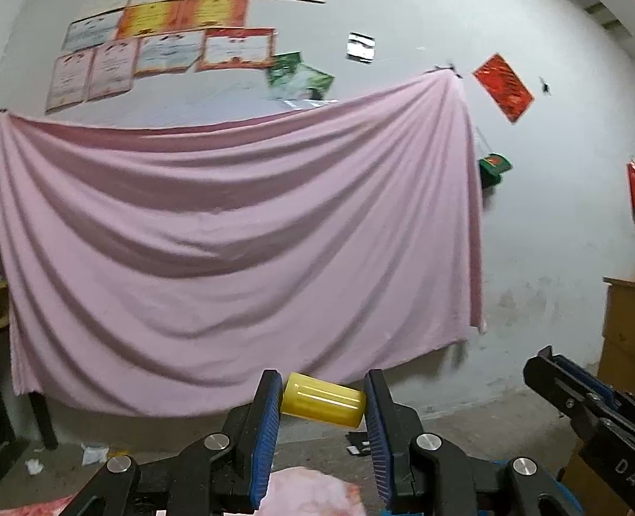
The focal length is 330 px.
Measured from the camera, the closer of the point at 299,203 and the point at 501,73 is the point at 299,203.
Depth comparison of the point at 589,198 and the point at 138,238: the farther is the point at 589,198.
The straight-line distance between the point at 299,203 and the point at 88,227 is 70.4 cm.
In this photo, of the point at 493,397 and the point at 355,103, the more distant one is the point at 493,397.
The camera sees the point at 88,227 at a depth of 87.3 cm.
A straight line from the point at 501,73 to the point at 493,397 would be 163.4 cm long.
